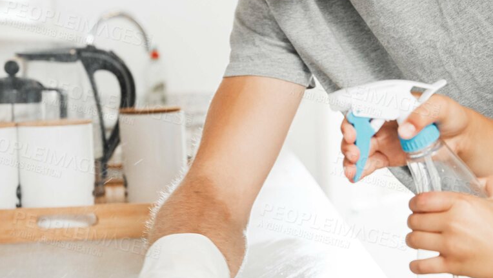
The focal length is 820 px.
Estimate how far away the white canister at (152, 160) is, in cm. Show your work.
Edge pixels: (152, 108), (152, 203)
Real span ≈ 17.7 cm
Apparent span = 203 - 108 = 95 px
Depth = focal length × real span / apparent span = 820 × 17.7 / 95 = 152.8 cm
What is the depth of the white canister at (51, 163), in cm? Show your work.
Edge pixels: (56, 120), (56, 207)
Real span ≈ 14.8 cm
Apparent span = 207 - 120 = 87 px
Depth = focal length × real span / apparent span = 820 × 14.8 / 87 = 139.5 cm
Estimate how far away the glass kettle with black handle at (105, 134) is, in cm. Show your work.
Edge pixels: (21, 52), (100, 196)
Real span ≈ 39.5 cm
Apparent span = √((100 - 21)² + (196 - 52)²) = 164 px
Depth = focal length × real span / apparent span = 820 × 39.5 / 164 = 197.5 cm
